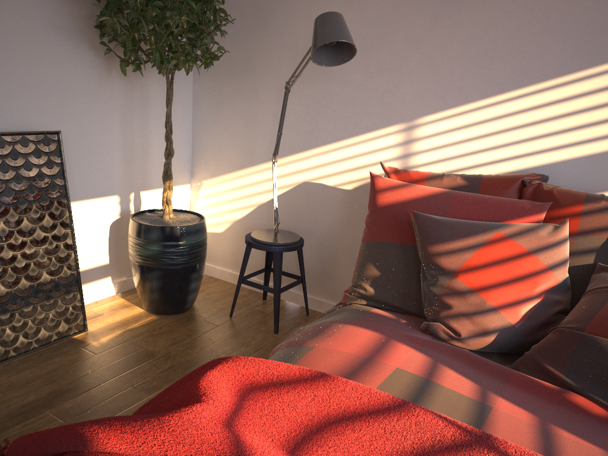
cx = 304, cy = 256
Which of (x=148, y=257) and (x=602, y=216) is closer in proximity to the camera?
(x=602, y=216)

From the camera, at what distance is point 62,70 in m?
2.63

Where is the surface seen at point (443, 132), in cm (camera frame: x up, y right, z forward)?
(62, 69, 261)

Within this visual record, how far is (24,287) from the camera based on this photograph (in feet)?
8.05

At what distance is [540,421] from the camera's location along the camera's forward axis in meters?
1.38

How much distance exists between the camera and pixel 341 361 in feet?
5.11

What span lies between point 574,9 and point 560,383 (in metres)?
1.60

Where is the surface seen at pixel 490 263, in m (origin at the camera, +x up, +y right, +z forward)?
(-0.02, 0.66, 1.86)

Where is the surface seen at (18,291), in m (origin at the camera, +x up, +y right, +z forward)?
(-0.16, -1.32, 2.43)

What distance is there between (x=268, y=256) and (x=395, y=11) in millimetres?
1502

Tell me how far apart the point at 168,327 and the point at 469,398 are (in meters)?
1.87

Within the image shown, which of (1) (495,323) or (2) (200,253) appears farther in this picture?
(2) (200,253)

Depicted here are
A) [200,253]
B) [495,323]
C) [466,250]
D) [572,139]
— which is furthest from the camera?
[200,253]

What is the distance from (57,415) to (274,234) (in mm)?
1417

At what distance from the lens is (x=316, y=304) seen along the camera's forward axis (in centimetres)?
324

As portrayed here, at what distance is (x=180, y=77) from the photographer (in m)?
3.29

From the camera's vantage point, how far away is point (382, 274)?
210 cm

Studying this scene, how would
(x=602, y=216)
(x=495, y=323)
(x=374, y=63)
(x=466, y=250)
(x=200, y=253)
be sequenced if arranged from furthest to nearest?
(x=200, y=253) → (x=374, y=63) → (x=602, y=216) → (x=466, y=250) → (x=495, y=323)

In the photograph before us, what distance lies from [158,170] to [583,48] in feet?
7.84

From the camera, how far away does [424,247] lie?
196cm

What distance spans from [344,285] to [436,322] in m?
1.32

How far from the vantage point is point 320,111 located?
2947 mm

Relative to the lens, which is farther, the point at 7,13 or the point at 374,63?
the point at 374,63
